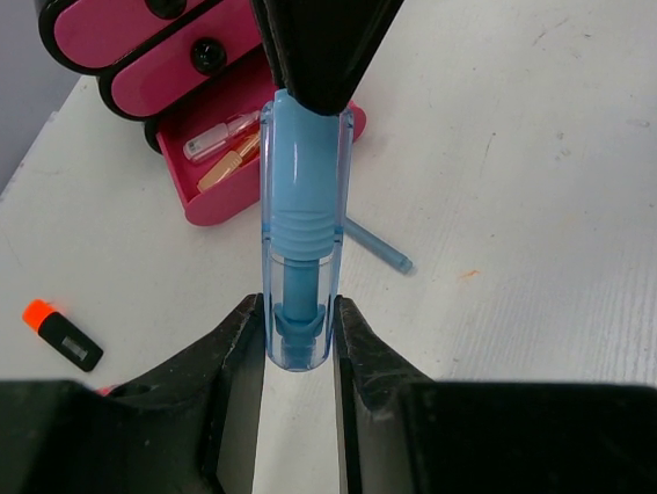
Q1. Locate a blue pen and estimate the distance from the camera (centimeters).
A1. (300, 218), 13cm

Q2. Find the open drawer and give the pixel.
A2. (214, 210)

